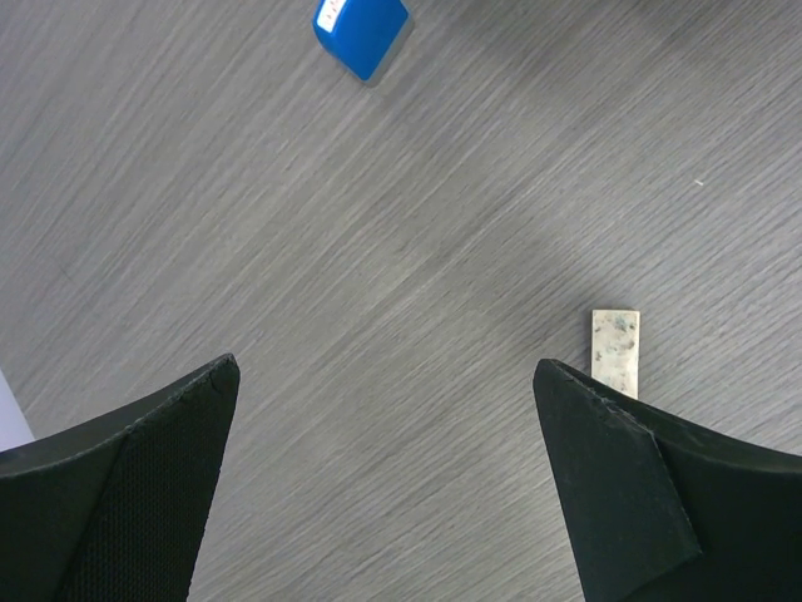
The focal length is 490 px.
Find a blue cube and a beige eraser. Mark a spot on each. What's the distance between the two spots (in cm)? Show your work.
Blue cube: at (361, 31), depth ~ 24.6 cm
Beige eraser: at (615, 351), depth ~ 22.5 cm
Difference in the image plane ~ 19.8 cm
Depth difference = 24.6 - 22.5 = 2.1 cm
Straight-line distance = sqrt(difference in the image plane**2 + depth difference**2) = sqrt(19.8**2 + 2.1**2) = 19.9 cm
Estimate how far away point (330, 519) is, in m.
0.293
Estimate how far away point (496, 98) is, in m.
0.255
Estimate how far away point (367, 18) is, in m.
0.243
